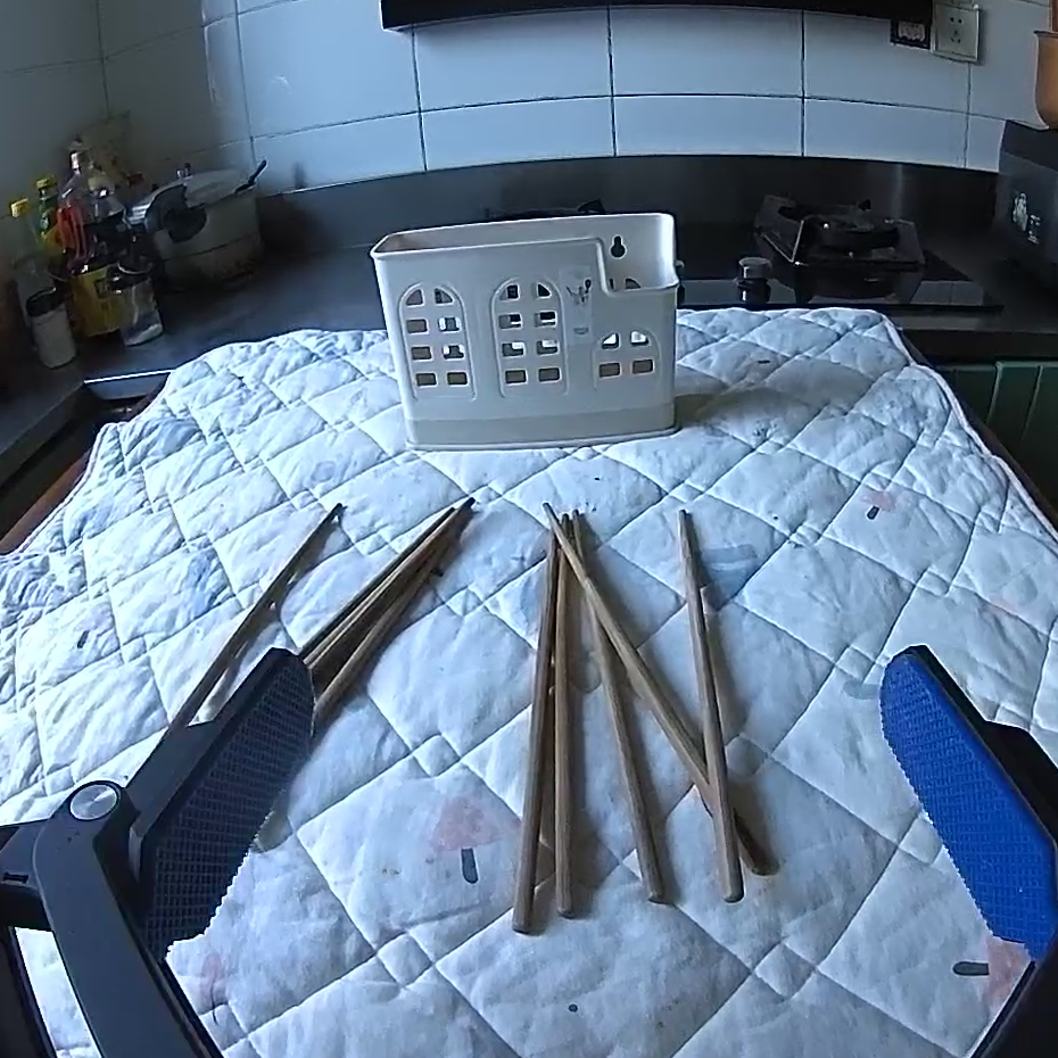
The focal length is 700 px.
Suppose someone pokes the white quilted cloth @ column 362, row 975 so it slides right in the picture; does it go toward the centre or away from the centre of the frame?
toward the centre
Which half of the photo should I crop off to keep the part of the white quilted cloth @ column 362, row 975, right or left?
right
